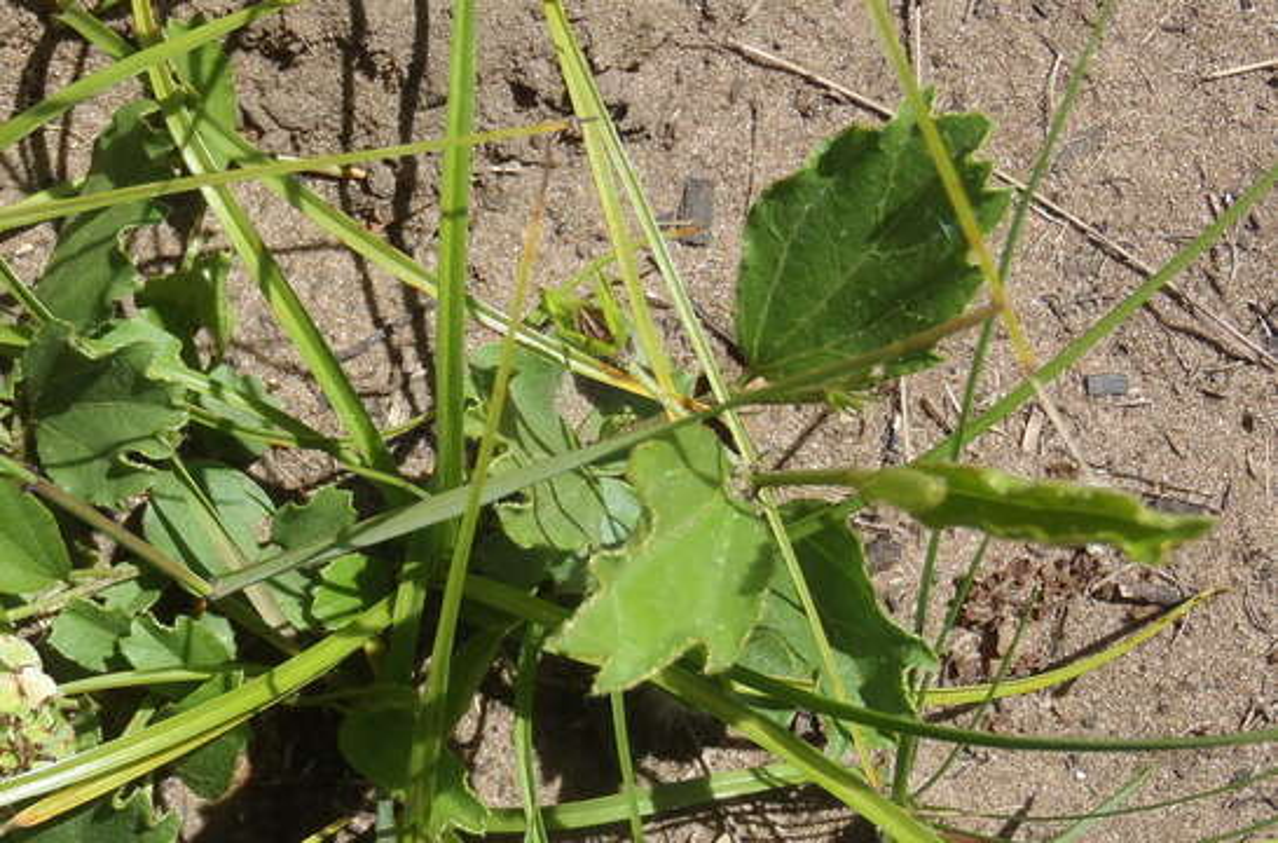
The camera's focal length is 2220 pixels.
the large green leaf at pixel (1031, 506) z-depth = 28.5 centimeters
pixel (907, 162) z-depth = 35.0 centimeters
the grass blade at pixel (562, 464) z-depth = 32.6 centimeters
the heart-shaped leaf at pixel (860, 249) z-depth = 35.7 centimeters
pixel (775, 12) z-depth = 41.9 centimeters
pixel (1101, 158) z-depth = 42.9 centimeters
